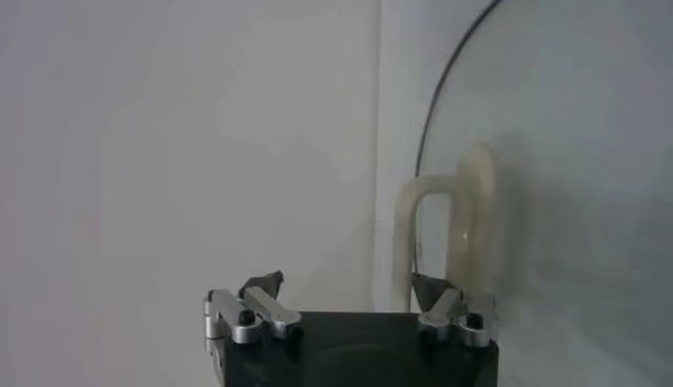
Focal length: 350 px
1. The spot at <510, 355> vs the spot at <654, 46>: how much deeper into the scene is the first?
8.0 cm, approximately.
2. Compare the spot at <527, 357> with the spot at <151, 343>: which one is closer to the camera?
Pretty sure it's the spot at <527, 357>.
3. camera to the spot at <183, 341> distance pls
Somewhere near 52.2 cm.
4. Guess how far the spot at <641, 48> is from the lens.
Close to 11.9 cm.
5. From this vantage point, how far off is the spot at <253, 239>?
49.7 cm from the camera.
6. Could you work out the distance between the spot at <527, 357> and the spot at <641, 48>?
I'd say 15.0 cm.
7. Determine the distance from the spot at <183, 341> to the spot at <253, 239>.
About 19.7 cm apart.
